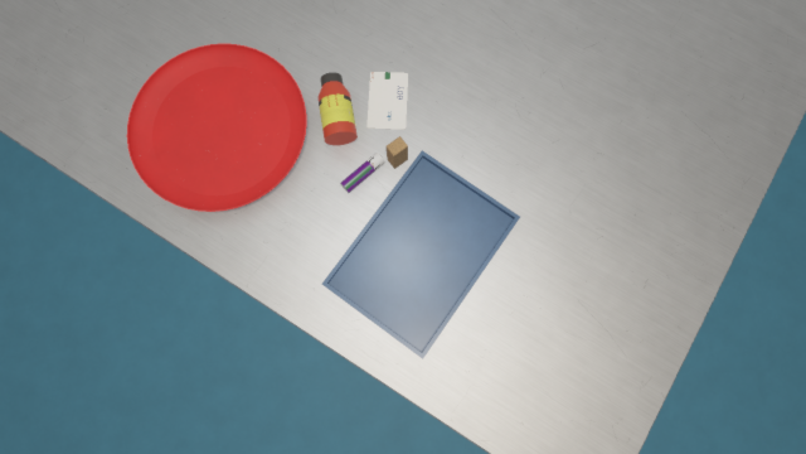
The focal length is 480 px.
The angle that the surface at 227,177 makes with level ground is 0°.
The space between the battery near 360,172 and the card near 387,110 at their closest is 0.040 meters.
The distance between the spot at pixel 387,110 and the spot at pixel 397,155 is 0.095 meters.
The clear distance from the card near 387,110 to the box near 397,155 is 0.031 meters.
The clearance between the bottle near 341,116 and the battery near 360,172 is 0.032 meters.
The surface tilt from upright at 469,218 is 90°.
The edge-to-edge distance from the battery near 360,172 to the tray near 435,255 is 0.031 meters.
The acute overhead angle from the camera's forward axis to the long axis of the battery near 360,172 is 49°.
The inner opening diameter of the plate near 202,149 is 0.238 meters.
